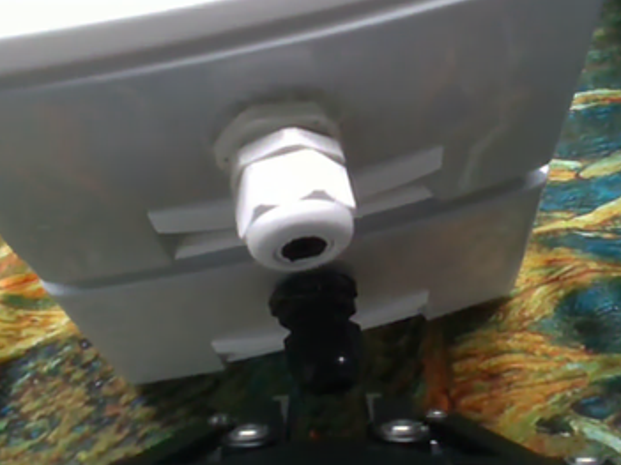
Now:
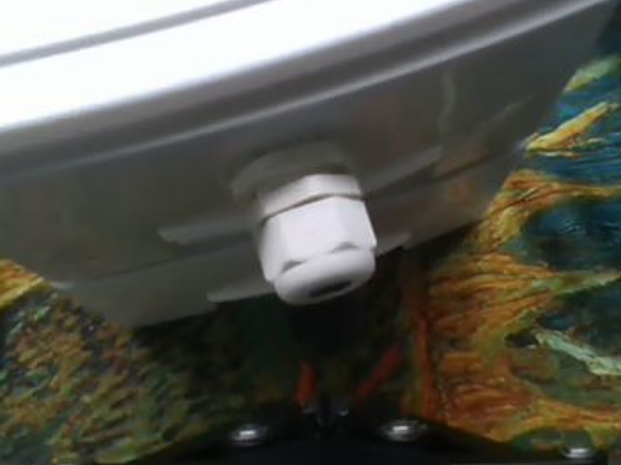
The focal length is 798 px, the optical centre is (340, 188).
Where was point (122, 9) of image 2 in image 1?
out of view
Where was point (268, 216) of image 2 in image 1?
[243, 168]
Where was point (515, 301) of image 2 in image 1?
[548, 384]
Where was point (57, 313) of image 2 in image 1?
[66, 367]
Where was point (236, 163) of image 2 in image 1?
[220, 119]
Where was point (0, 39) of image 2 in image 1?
out of view
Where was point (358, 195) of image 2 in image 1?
[339, 159]
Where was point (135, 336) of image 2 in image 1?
[141, 394]
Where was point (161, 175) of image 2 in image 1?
[144, 124]
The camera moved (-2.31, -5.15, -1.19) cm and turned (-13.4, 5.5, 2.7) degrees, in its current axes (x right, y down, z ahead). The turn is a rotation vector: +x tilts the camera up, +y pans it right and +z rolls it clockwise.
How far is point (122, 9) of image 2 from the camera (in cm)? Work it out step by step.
Same point in image 1: out of view, so can't triangulate
Depth by eye: about 16.4 cm
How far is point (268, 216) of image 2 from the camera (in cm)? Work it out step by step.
Same point in image 1: (243, 168)
Lens distortion: small
Corrected for the turn = (243, 168) rotated by (13.4, -5.5, -2.7) degrees = (154, -19)
Parallax in y = -19 - 216 = -235 px
Pixels from centre = -19 - 188 = -207 px
Depth = (focal length * move down - pixels from centre * move ahead) / parallax = (798 * (-5.15) - (-207) * (-1.19)) / (-235) = (-4109.7 - 246.33) / (-235) = -4356.03 / (-235) = 18.5 cm
